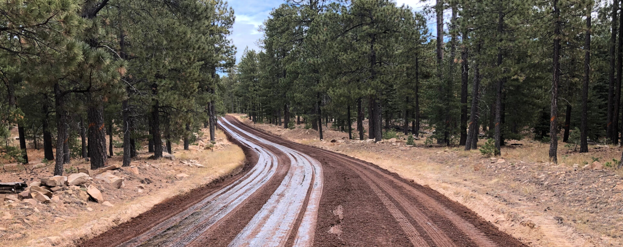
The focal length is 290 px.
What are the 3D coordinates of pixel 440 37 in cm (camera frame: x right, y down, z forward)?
(953, -637, 2169)

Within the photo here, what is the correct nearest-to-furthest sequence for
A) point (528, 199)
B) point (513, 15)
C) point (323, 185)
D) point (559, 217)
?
point (559, 217)
point (528, 199)
point (323, 185)
point (513, 15)

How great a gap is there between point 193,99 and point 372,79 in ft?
41.7

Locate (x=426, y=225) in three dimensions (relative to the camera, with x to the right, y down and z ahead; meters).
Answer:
(2.32, 2.05, 5.93)

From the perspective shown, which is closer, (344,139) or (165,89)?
(165,89)

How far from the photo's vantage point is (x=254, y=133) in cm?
4259

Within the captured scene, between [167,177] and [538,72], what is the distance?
72.1ft

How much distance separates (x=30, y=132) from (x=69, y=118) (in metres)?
11.8

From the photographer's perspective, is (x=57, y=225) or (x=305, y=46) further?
(x=305, y=46)

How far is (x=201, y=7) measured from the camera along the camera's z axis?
1372 centimetres

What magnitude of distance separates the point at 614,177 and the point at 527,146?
57.6 feet

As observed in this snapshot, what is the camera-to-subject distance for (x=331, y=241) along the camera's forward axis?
5184mm

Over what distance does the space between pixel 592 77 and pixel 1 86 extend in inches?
1243

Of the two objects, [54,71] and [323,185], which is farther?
[323,185]

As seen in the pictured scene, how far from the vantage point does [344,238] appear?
17.3ft

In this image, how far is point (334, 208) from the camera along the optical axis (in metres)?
7.25

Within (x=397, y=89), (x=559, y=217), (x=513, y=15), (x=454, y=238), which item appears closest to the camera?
(x=454, y=238)

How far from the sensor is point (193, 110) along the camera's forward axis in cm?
1662

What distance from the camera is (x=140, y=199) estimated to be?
28.6 ft

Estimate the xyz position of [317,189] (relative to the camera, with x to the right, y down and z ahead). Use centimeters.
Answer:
(21, 216, 965)

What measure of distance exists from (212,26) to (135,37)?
14.6m

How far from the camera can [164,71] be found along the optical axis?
14.1 meters

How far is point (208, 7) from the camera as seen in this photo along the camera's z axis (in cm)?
1405
